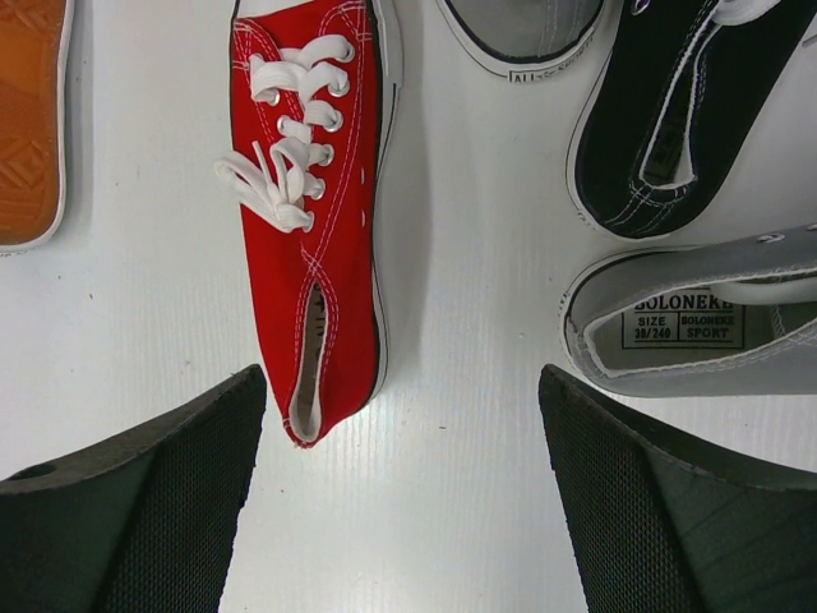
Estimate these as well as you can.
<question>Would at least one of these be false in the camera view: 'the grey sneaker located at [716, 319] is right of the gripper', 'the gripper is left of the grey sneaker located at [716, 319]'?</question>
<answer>no</answer>
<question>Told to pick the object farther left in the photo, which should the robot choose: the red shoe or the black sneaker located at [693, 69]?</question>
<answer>the red shoe</answer>
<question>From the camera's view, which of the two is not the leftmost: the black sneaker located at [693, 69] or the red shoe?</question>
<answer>the black sneaker</answer>
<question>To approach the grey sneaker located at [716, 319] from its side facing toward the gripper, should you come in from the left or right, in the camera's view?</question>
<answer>left</answer>
